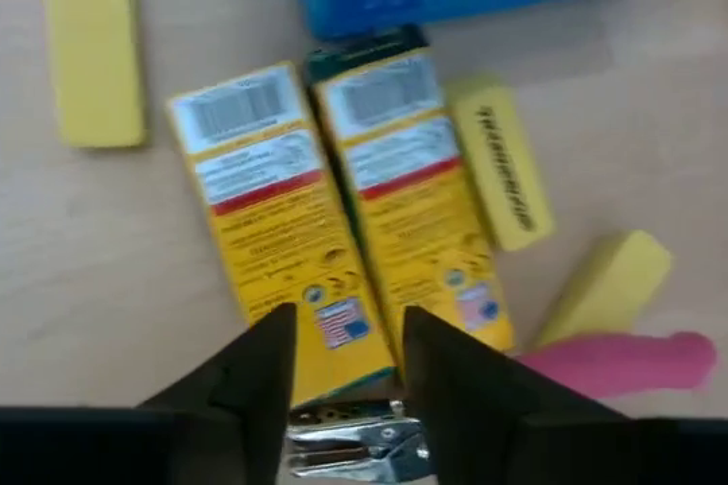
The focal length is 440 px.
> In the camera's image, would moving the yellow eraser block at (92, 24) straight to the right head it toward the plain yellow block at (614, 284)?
yes
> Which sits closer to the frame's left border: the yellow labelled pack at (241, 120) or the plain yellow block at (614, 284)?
the yellow labelled pack
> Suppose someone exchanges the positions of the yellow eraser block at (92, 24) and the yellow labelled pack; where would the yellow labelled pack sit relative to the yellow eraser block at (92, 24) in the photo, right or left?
left
